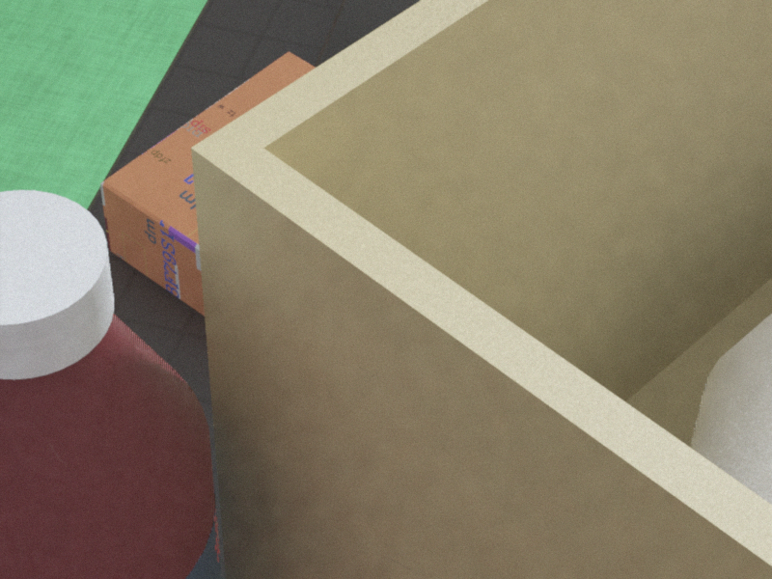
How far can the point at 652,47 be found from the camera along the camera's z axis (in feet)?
1.365

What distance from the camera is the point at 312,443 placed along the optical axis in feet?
1.168

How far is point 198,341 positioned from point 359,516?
0.178 metres

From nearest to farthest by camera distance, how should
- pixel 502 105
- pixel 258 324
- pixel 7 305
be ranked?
pixel 7 305 < pixel 258 324 < pixel 502 105

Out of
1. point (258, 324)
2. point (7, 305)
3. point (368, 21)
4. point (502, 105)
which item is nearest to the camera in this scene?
point (7, 305)

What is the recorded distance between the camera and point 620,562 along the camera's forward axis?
30.2 cm

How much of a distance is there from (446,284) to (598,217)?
13.7 centimetres

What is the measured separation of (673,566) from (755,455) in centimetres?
12.3

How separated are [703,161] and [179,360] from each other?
149 mm

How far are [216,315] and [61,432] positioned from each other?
43 mm

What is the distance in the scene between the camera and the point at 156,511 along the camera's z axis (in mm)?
340

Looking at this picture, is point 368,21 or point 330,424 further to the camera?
point 368,21

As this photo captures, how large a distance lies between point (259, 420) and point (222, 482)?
0.106 feet

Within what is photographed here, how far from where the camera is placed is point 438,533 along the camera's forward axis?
0.339 m

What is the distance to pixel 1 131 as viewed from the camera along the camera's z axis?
6.095ft

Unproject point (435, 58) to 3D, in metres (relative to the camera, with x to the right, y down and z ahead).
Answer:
(0.009, -0.041, 0.355)

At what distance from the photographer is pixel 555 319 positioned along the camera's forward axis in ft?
1.485

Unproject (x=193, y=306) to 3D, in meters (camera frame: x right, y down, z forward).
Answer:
(-0.052, 0.005, 0.534)

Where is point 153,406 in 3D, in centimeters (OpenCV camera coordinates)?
(-4.0, 2.0, 34.0)

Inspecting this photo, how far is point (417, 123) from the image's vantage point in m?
0.362

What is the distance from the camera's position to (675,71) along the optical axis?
43.0cm

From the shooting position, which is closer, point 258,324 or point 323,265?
point 323,265

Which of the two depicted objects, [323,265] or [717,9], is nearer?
[323,265]
